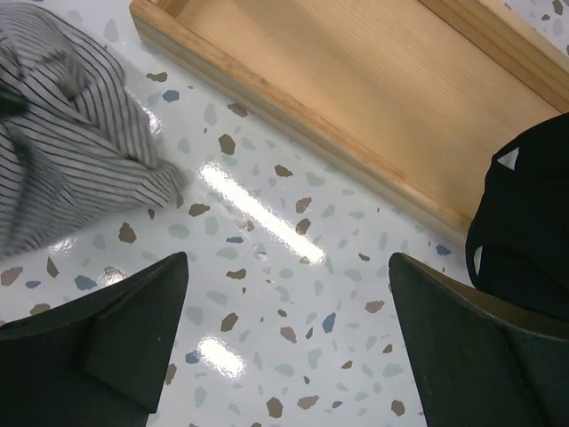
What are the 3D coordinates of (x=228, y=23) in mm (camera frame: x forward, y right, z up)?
(351, -63, 197)

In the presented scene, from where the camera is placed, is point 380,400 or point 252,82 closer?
point 252,82

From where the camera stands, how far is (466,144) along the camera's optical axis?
40.4 centimetres

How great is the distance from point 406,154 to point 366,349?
216 mm

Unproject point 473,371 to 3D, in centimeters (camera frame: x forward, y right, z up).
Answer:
(8.1, 4.3, -3.6)

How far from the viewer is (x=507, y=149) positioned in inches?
12.52

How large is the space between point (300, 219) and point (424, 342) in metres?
0.26

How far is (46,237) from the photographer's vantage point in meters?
0.31

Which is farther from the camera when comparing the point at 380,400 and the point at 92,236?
the point at 380,400

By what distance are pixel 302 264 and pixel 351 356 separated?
111mm

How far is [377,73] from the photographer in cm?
38.4

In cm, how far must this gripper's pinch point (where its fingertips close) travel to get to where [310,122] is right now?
19.9

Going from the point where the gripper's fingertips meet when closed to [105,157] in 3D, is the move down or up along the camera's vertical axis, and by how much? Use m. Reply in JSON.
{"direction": "up", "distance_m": 0.067}

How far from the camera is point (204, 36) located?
34.5 centimetres

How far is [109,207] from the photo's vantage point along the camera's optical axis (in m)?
0.30

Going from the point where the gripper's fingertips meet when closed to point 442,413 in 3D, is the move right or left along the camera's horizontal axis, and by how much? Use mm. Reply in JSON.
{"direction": "right", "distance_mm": 44}

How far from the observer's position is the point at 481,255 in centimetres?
31.1

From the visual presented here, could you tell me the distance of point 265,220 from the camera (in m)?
0.35

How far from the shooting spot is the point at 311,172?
0.37 m

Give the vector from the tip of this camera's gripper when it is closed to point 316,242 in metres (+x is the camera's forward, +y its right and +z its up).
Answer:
(0.216, 0.027, -0.007)

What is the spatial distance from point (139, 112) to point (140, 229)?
0.11m

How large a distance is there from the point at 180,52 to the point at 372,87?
0.20 meters

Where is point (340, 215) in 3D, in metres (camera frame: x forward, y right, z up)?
(0.372, 0.052, 0.003)

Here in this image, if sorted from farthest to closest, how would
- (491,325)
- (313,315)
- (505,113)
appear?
(505,113)
(313,315)
(491,325)

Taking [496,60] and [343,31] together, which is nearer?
[343,31]

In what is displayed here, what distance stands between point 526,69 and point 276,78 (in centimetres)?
29.6

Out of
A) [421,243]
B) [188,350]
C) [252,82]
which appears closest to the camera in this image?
[252,82]
